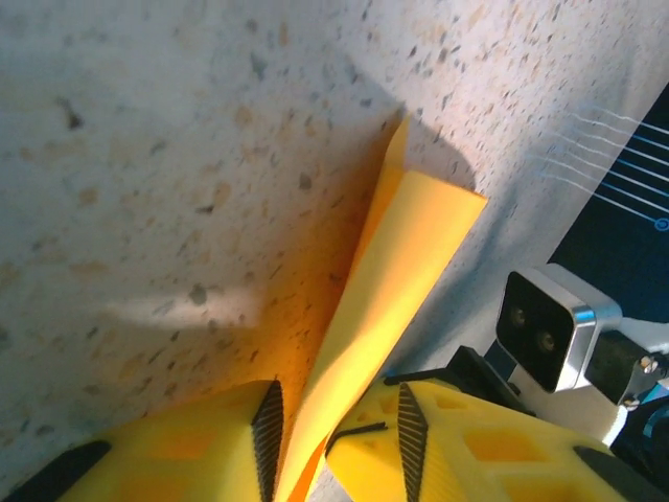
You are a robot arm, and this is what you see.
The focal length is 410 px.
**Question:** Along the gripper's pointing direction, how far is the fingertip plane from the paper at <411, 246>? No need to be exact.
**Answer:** about 2 cm

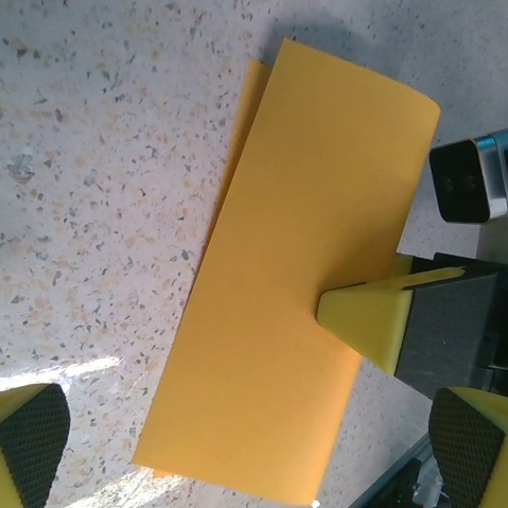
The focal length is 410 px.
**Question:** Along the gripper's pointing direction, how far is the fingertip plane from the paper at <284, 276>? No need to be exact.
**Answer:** about 9 cm

